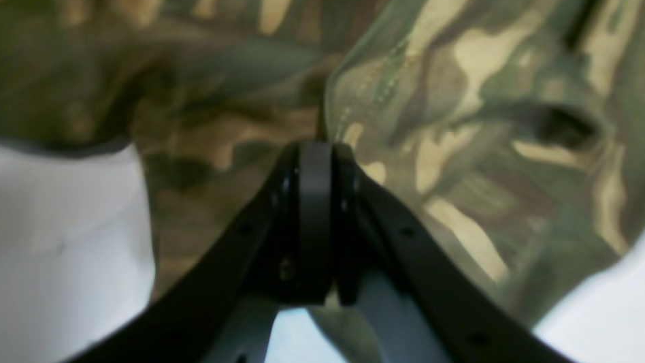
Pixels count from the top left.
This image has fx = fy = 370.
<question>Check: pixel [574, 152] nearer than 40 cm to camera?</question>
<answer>Yes</answer>
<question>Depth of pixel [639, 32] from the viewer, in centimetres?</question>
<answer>15.6 cm</answer>
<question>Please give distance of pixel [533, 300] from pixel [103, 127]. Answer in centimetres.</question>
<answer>18.7 cm</answer>
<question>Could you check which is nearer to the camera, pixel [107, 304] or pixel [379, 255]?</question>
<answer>Pixel [379, 255]</answer>
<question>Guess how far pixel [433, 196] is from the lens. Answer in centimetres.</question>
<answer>15.6 cm</answer>
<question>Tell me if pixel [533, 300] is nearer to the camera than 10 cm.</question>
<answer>No</answer>
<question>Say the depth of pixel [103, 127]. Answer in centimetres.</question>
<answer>14.7 cm</answer>
